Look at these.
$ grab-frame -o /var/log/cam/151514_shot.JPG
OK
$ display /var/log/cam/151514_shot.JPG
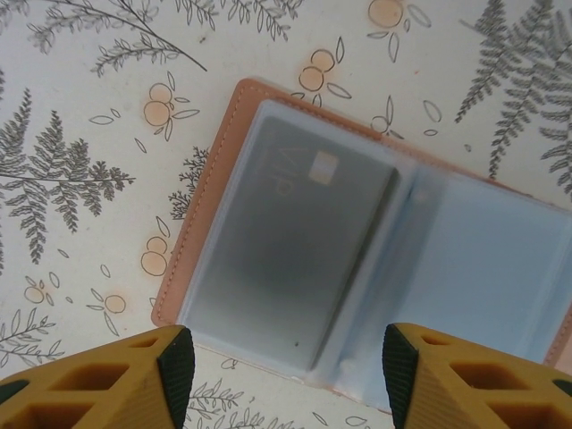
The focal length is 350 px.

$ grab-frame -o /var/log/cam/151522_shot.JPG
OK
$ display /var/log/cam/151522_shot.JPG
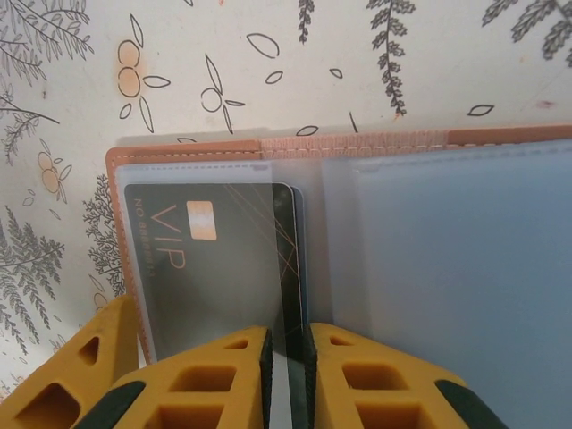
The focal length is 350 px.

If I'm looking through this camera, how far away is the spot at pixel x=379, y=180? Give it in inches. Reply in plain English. That's 3.0 inches.
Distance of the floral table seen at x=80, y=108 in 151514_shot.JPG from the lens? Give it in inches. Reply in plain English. The camera is 5.4 inches from the floral table seen at x=80, y=108 in 151514_shot.JPG.
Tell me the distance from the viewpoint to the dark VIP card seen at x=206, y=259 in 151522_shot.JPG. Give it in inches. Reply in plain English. Around 3.8 inches.
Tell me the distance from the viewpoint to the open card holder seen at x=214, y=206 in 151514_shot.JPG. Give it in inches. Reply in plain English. 5.4 inches, roughly.
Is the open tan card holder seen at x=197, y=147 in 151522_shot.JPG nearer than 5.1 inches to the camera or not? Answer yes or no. Yes.
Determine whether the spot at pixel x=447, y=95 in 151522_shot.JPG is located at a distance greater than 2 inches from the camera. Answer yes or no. Yes.
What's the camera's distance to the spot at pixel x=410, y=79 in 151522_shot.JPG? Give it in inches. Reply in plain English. I'd estimate 2.9 inches.
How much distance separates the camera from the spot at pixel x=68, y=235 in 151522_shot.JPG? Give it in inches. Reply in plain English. Its depth is about 5.7 inches.
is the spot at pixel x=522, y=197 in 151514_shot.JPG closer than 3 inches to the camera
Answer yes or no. No.
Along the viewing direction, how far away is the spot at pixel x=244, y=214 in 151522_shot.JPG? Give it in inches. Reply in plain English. 3.5 inches from the camera.
